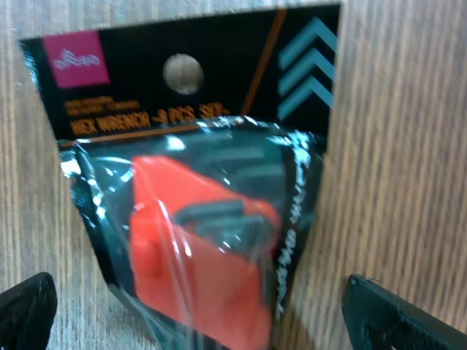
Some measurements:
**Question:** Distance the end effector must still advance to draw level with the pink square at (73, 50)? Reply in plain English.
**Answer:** Measured along the approach axis, the fingertips are short of the pink square at (73, 50) by 1.6 cm.

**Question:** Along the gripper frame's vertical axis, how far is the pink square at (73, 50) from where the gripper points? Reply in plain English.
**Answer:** The up/down move of the end effector in its own frame that lines it up with the pink square at (73, 50) is 6.7 cm up.

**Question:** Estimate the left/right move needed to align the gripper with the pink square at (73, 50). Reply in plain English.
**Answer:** I need to move sideways to line up with the pink square at (73, 50), and the move is 3.3 cm to the left.

